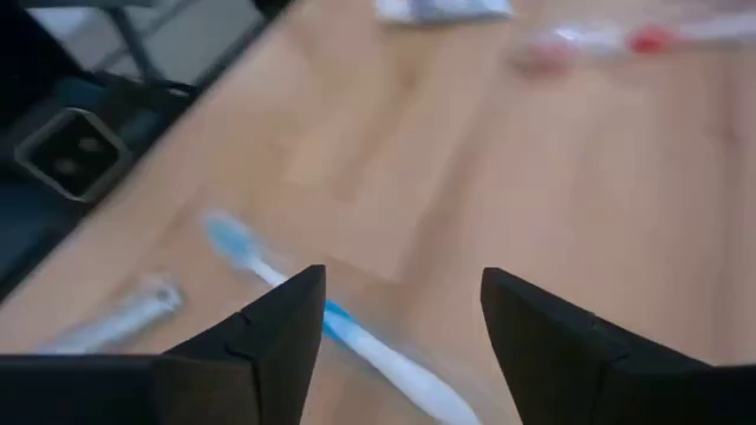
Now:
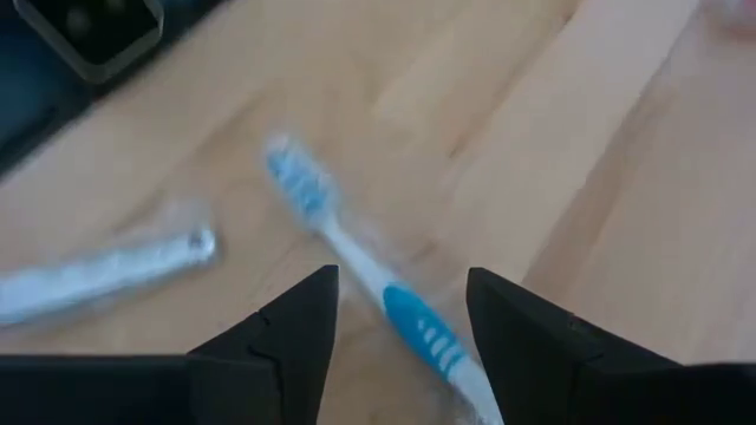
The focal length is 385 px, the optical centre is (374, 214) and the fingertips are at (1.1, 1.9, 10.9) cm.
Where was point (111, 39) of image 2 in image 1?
[90, 172]
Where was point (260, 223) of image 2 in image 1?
[209, 275]
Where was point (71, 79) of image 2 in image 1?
[65, 206]
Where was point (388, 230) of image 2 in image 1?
[299, 257]
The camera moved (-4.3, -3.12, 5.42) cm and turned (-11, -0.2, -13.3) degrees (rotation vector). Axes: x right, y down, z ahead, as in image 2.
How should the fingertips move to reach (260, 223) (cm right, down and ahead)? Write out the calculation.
In image 1: (209, 275)
Lens distortion: small
Without the rotation = (209, 275) rotated by (11, 0.2, 13.3) degrees = (210, 162)
Shift in y = 162 − 223 = -61 px
Pixels from centre = 162 − 214 = -52 px
Depth = (focal length × move down − pixels from centre × move ahead) / shift = (385 × (-3.12) − (-52) × 5.42) / (-61) = (-1201.2 − (-281.84)) / (-61) = -919.36 / (-61) = 15.1 cm
Right of the camera = (x − centre x) × depth / focal length = (260 − 374) × 15.1 / 385 = -4.5 cm
Down from the camera = (y − centre y) × depth / focal length = (223 − 214) × 15.1 / 385 = 0.4 cm
From the fingertips = (right, down, depth) − fingertips = (-4.5, 0.4, 15.1) − (1.1, 1.9, 10.9) = (-5.6, -1.5, 4.2) cm
Between the fingers? no
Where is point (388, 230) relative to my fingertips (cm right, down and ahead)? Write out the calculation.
In image 1: (299, 257)
Lens distortion: small
Without the rotation = (299, 257) rotated by (11, 0.2, 13.3) degrees = (301, 165)
Shift in x = 301 − 388 = -87 px
Pixels from centre = 301 − 374 = -73 px
Depth = (focal length × move right − pixels from centre × move ahead) / shift = (385 × (-4.3) − (-73) × 5.42) / (-87) = (-1655.5 − (-395.66)) / (-87) = -1259.84 / (-87) = 14.5 cm
Right of the camera = (x − centre x) × depth / focal length = (388 − 374) × 14.5 / 385 = 0.5 cm
Down from the camera = (y − centre y) × depth / focal length = (230 − 214) × 14.5 / 385 = 0.6 cm
From the fingertips = (right, down, depth) − fingertips = (0.5, 0.6, 14.5) − (1.1, 1.9, 10.9) = (-0.6, -1.3, 3.6) cm
Between the fingers? no
